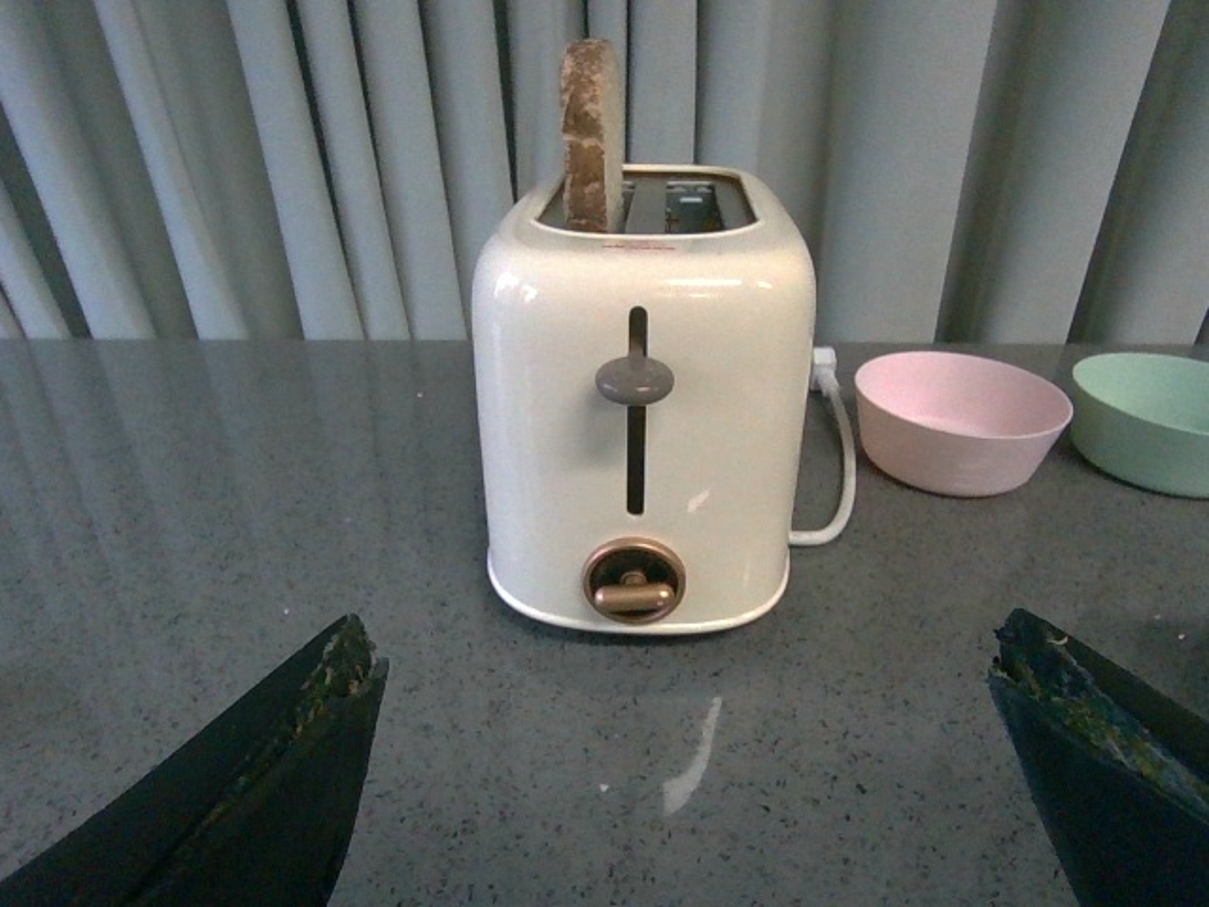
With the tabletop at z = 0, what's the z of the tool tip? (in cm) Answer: Approximately 15.3 centimeters.
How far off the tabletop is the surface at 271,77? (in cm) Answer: Approximately 19.7 centimeters.
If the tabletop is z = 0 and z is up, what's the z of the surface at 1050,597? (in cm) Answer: Approximately 0.0 centimeters.
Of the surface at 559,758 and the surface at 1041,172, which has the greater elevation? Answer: The surface at 1041,172.
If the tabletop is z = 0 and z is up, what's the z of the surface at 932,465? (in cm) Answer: Approximately 2.2 centimeters.
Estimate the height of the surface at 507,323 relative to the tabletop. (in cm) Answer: Approximately 13.8 centimeters.
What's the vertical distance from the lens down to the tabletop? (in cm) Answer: Approximately 22.2 centimeters.
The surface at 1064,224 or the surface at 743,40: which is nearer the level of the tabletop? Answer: The surface at 1064,224.
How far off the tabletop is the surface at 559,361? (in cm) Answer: Approximately 12.8 centimeters.
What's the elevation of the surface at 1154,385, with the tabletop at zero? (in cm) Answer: Approximately 2.9 centimeters.
